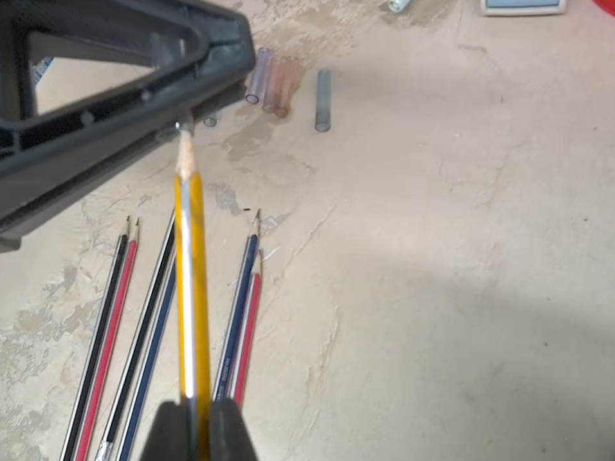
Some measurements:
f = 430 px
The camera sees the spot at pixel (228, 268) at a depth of 28 centimeters.
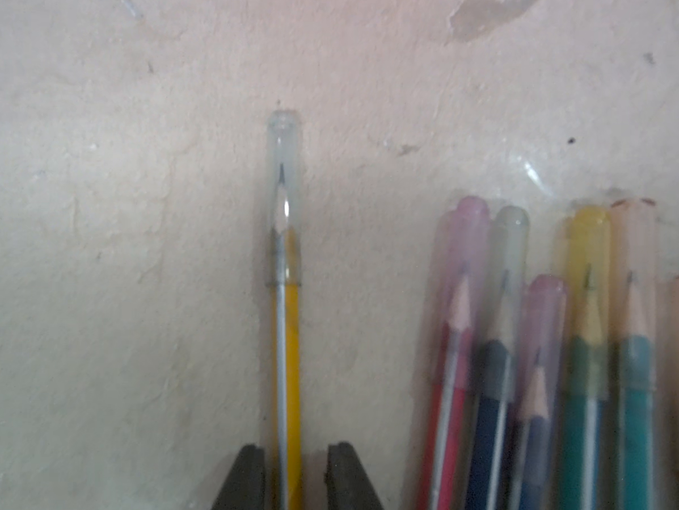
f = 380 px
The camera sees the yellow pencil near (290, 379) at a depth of 10 centimeters.
